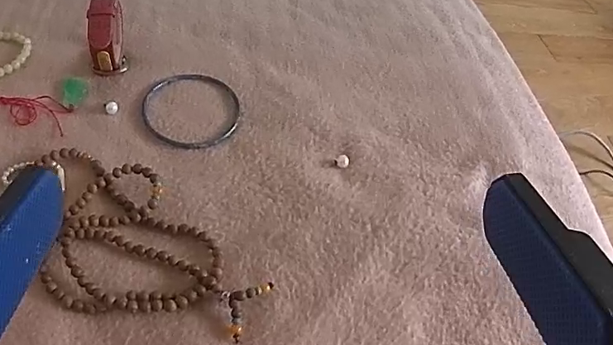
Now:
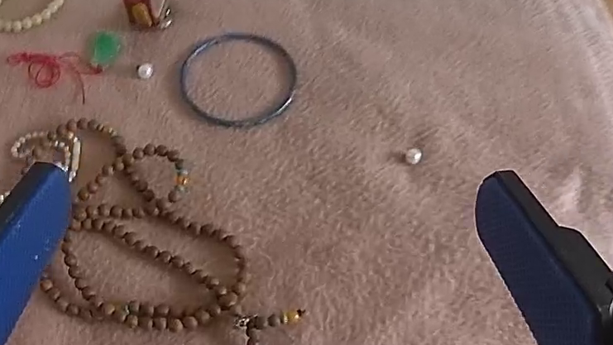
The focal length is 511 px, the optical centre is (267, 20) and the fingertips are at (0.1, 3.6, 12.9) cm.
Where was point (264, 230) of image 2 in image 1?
[229, 226]
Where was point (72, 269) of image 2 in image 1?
[74, 270]
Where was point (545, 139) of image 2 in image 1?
[452, 141]
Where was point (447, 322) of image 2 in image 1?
[391, 284]
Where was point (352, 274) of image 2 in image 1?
[307, 253]
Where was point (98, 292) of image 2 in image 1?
[99, 287]
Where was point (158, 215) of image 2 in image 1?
[140, 221]
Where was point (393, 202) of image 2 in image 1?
[331, 196]
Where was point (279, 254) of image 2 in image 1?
[245, 243]
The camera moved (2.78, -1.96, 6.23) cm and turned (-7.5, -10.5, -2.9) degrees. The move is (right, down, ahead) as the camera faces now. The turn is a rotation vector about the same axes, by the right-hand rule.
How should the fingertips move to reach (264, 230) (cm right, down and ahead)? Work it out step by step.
Match in image 1: (229, 226)
Lens distortion: significant, but it mostly cancels in the depth
Without the rotation = (229, 226) rotated by (7.5, 10.5, 2.9) degrees = (314, 152)
Disparity in y = 152 − 230 = -78 px
Pixels from centre = 152 − 20 = 132 px
Depth = (focal length × move down − pixels from centre × move ahead) / disparity = (511 × (-1.96) − 132 × 6.23) / (-78) = (-1001.56 − 822.36) / (-78) = -1823.92 / (-78) = 23.4 cm
Right of the camera ≈ -0.2 cm
Down from the camera ≈ 10.2 cm
Offset = (right, down, depth) − fingertips = (-0.2, 10.2, 23.4) − (0.1, 3.6, 12.9) = (-0.3, 6.6, 10.5) cm
Is that point where the fingertips would close? no
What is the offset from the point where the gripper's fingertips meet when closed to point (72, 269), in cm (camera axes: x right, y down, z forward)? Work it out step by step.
Match in image 1: (74, 270)
Lens distortion: significant, but it mostly cancels in the depth
Without the rotation = (74, 270) rotated by (7.5, 10.5, 2.9) degrees = (173, 175)
Disparity in x = 173 − 72 = 101 px
Pixels from centre = 173 − 267 = -94 px
Depth = (focal length × move right − pixels from centre × move ahead) / disparity = (511 × 2.78 − (-94) × 6.23) / 101 = (1420.58 − (-585.62)) / 101 = 2006.2 / 101 = 19.9 cm
Right of the camera ≈ -8.8 cm
Down from the camera ≈ 11.2 cm
Offset = (right, down, depth) − fingertips = (-8.8, 11.2, 19.9) − (0.1, 3.6, 12.9) = (-8.9, 7.6, 7.0) cm
Is that point where the fingertips would close? no
